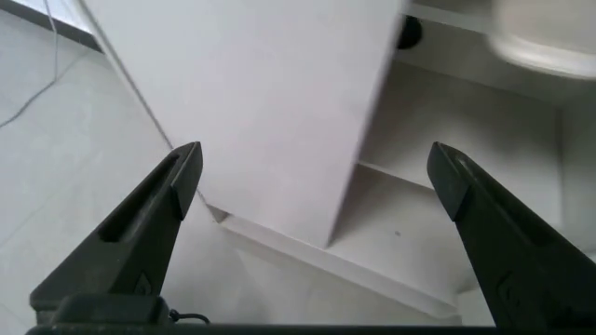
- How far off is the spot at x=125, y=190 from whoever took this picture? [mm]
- Approximately 698 millimetres.
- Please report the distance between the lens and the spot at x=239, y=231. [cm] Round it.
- Approximately 64 centimetres.
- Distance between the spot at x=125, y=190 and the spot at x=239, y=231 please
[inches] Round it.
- Approximately 11 inches.
